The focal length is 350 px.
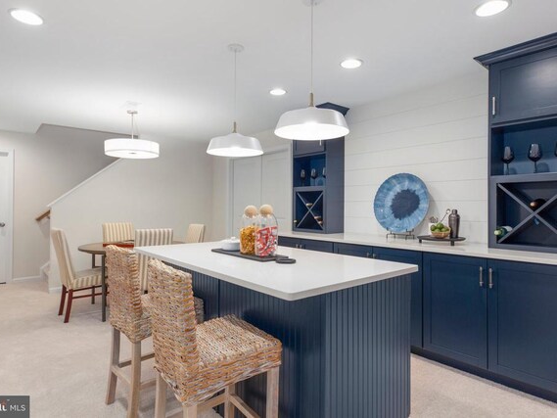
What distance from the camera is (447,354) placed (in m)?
2.77

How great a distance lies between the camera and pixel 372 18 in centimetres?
225

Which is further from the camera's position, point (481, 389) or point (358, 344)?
point (481, 389)

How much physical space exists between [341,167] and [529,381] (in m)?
2.68

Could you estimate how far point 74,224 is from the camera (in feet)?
16.9

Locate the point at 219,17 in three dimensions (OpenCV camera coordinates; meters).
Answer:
(-0.38, -1.23, 2.24)

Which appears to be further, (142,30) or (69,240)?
(69,240)

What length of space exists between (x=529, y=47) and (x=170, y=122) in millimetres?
4204

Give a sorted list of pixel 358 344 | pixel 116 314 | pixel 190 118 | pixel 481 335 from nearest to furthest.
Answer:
pixel 358 344 < pixel 116 314 < pixel 481 335 < pixel 190 118

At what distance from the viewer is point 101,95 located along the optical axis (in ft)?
12.4

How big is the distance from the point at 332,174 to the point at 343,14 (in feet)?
7.03

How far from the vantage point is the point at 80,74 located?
319cm

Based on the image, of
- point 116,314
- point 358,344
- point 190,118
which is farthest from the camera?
point 190,118

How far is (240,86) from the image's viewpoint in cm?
352

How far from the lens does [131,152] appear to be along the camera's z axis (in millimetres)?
3886

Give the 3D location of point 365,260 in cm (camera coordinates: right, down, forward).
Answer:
(53, 32, 214)

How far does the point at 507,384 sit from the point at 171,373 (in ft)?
7.79

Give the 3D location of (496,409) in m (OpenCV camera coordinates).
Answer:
(1.37, 1.26, 2.22)

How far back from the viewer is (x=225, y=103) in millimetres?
4088

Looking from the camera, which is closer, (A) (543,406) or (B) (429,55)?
(A) (543,406)

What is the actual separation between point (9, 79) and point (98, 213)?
2.46 metres

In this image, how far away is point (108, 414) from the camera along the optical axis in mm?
2123

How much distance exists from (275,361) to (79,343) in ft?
8.22
